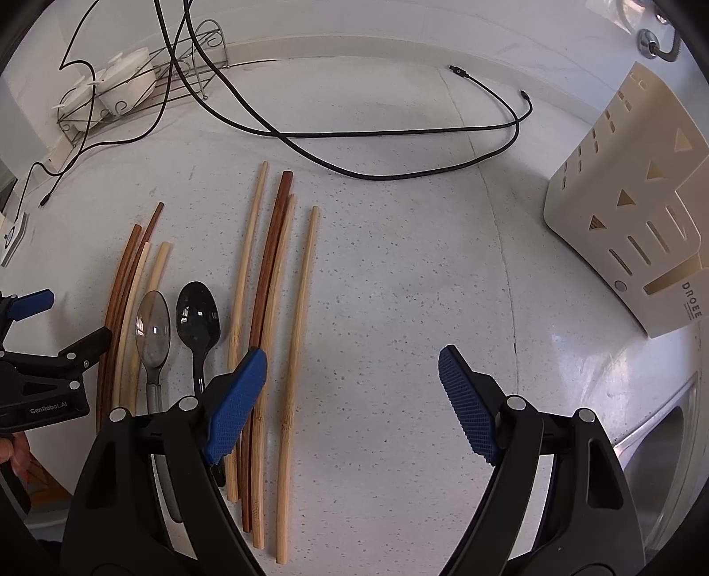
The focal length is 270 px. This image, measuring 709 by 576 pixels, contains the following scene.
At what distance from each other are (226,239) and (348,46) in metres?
0.311

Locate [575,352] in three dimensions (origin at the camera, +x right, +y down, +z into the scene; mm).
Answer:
(173, 56, 153)

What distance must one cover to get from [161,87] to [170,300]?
13.85 inches

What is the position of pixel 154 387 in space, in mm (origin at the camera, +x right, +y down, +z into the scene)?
(-123, 67, 127)

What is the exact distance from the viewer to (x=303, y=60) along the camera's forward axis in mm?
275

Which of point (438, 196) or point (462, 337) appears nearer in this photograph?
point (462, 337)

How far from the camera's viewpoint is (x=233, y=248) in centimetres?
17.2

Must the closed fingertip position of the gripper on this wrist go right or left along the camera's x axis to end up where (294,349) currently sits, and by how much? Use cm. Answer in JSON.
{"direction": "left", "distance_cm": 3.4}

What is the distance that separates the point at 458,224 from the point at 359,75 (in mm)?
229

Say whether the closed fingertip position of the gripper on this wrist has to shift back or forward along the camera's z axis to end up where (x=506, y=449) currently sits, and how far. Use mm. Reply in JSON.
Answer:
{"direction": "back", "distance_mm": 76}

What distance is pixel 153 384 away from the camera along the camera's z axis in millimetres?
128

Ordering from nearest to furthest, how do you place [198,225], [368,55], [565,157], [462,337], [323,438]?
[323,438] → [462,337] → [198,225] → [565,157] → [368,55]

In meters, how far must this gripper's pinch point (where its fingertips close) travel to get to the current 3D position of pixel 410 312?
0.049

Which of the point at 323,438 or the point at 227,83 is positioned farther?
the point at 227,83

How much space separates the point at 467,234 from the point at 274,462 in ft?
0.641

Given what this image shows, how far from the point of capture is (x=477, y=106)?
9.83 inches

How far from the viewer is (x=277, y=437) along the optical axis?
132 millimetres

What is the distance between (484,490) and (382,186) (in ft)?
0.741

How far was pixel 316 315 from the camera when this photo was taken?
0.158m

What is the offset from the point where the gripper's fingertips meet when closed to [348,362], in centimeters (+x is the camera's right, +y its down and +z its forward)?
(-0.3, 1.0, 2.0)

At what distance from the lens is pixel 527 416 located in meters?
0.061

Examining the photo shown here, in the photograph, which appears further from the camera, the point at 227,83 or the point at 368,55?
the point at 368,55

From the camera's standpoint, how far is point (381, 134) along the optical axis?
0.215 m

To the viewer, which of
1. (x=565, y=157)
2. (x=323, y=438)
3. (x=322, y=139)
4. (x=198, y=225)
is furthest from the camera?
(x=565, y=157)

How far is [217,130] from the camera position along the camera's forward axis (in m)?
0.218

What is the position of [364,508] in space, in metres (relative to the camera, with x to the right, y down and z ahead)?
(0.007, 0.133, 0.117)

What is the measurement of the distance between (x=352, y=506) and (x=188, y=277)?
180 mm
